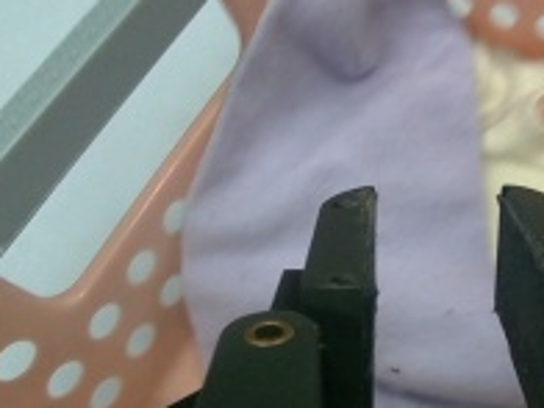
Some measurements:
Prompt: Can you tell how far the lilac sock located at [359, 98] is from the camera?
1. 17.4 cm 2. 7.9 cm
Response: 1

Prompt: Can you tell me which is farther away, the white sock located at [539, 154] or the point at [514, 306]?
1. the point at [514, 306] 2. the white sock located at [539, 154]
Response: 2

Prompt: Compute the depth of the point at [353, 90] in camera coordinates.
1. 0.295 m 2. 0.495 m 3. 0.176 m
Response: 3

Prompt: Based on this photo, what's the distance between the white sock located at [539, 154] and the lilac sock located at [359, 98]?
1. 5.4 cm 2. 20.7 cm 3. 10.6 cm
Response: 1

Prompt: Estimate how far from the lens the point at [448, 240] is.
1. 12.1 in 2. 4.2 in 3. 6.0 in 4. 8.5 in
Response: 3

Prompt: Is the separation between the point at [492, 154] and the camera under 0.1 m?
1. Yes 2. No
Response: 2

